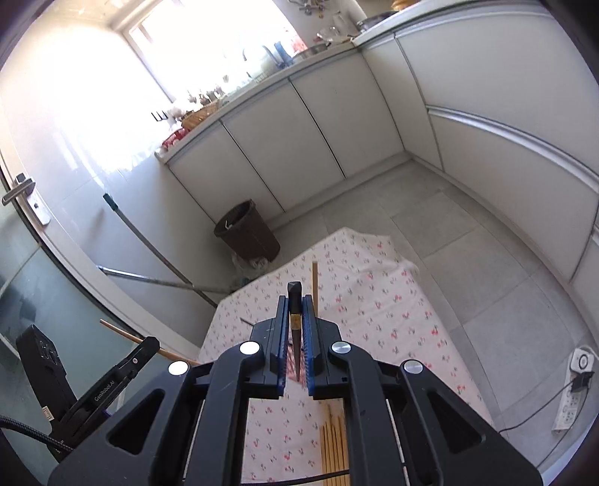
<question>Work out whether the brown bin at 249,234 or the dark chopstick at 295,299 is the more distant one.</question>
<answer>The brown bin, by depth.</answer>
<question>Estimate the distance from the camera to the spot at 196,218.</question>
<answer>Estimated at 1204 mm.</answer>
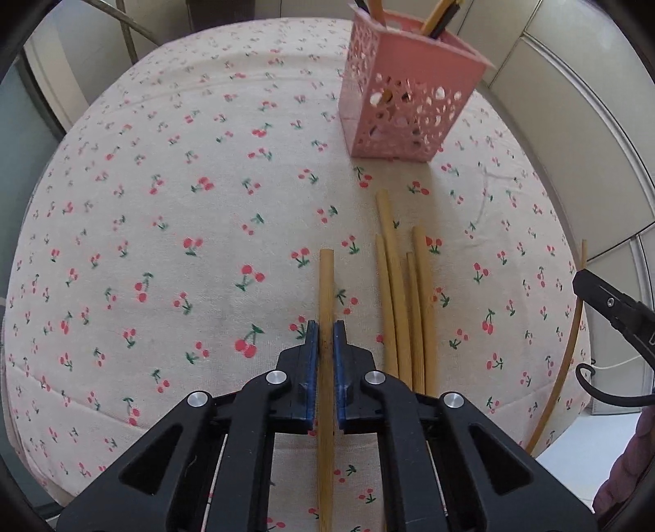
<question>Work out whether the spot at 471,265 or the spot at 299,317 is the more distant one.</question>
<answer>The spot at 471,265, by depth.</answer>
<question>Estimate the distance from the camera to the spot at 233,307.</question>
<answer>Estimated at 129 mm.</answer>
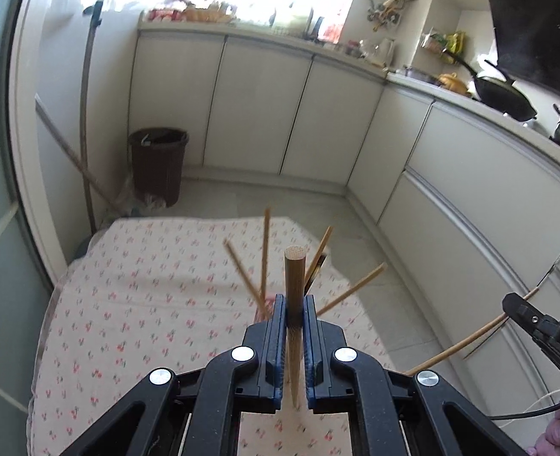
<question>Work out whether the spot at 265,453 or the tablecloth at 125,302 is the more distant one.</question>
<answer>The tablecloth at 125,302, by depth.</answer>
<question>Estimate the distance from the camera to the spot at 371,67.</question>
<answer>Estimated at 1068 mm.</answer>
